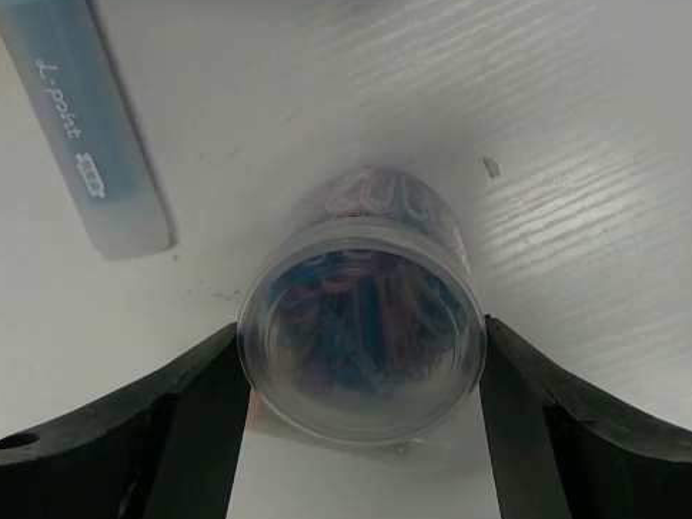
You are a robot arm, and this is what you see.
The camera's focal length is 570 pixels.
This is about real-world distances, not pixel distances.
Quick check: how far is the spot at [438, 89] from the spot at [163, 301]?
roughly 113 mm

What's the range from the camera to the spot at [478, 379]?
roughly 137 mm

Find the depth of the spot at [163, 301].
roughly 193 mm

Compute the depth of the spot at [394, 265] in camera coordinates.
roughly 131 mm

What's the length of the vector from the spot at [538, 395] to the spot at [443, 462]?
roughly 134 mm

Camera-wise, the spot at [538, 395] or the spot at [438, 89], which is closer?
the spot at [538, 395]

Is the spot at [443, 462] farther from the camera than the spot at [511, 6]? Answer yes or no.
yes

